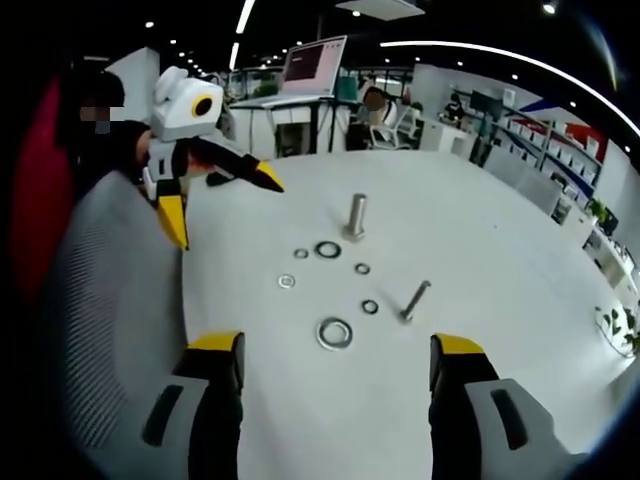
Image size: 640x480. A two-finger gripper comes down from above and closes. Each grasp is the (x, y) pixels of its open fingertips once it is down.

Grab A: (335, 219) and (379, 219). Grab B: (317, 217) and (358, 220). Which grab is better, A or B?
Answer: A

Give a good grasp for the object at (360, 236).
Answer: [[336, 215], [376, 219]]

